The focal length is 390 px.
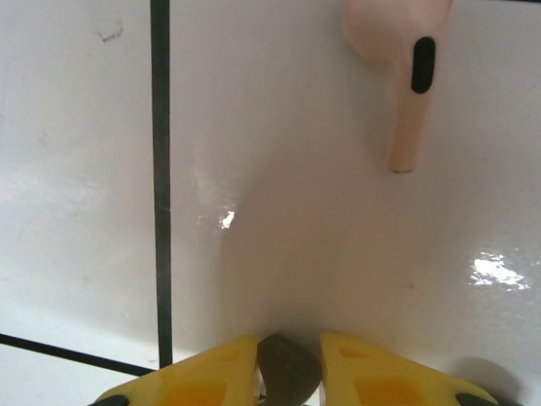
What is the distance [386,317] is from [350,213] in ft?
0.087

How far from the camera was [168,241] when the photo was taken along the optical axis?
0.090 metres

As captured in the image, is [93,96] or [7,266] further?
[7,266]

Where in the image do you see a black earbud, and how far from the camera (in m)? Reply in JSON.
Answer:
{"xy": [286, 379], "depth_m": 0.087}

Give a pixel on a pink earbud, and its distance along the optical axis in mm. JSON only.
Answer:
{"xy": [398, 43], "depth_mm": 56}

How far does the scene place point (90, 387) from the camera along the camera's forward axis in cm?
11.4

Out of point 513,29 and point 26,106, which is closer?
point 513,29

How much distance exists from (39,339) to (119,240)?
0.047 m

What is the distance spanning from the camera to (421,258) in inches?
3.11

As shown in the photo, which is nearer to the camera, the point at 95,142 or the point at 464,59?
the point at 464,59

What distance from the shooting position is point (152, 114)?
0.080 metres

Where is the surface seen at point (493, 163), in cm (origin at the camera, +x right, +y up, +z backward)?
(4.1, 0.7, -7.0)

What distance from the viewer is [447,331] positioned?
8.3cm

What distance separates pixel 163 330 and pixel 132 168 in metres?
0.044

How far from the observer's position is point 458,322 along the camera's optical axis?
0.269ft

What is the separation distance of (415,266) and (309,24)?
0.052m

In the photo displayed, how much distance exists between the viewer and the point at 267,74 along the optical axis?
0.073 meters

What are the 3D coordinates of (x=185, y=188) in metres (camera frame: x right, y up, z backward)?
(-0.019, 0.003, -0.085)

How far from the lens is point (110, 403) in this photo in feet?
0.202
